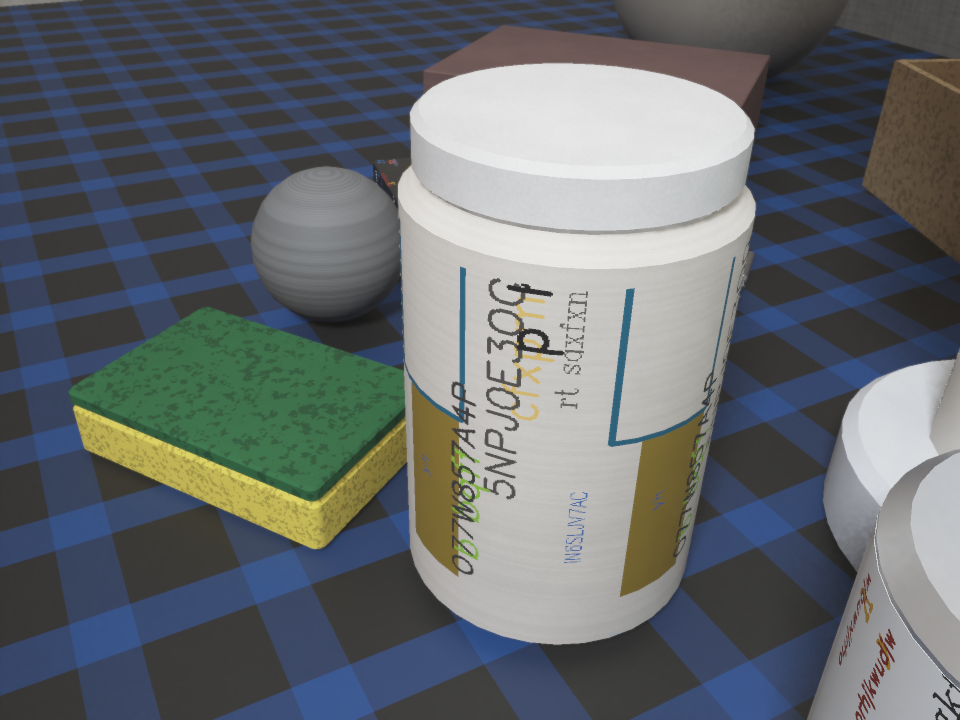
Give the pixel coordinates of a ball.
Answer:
(327,244)

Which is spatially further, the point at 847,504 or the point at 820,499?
the point at 820,499

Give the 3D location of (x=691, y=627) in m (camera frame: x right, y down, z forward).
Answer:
(0.061, 0.078, 0.261)

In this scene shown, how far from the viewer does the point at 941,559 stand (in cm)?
13.3

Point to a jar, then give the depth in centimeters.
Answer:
(566, 337), 19.4 centimeters

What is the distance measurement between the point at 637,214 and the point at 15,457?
0.248 m

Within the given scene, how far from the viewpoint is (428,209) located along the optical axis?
202 mm

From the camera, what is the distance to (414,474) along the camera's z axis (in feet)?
0.818

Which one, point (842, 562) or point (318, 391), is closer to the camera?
point (842, 562)

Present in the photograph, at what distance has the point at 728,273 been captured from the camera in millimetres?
202

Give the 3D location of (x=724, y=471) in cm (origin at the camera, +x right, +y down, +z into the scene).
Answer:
(8.7, 4.0, 32.0)

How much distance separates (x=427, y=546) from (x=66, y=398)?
0.585 ft

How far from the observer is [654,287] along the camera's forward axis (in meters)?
0.189

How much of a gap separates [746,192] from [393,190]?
275 mm

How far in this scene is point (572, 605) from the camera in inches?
9.42

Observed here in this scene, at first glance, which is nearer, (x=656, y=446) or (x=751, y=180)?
(x=656, y=446)

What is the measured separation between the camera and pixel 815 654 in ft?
0.832

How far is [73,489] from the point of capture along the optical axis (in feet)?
1.004

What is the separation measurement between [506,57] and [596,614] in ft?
1.341
